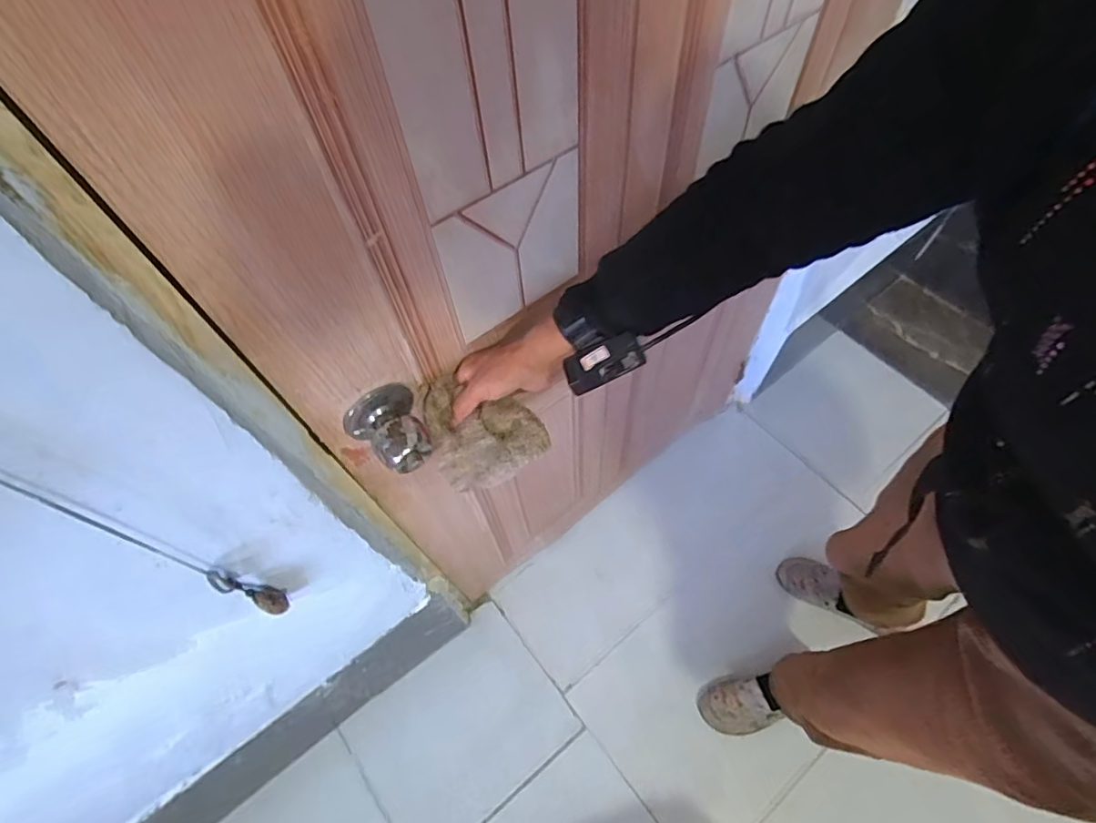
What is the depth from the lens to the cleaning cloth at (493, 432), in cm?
60.2
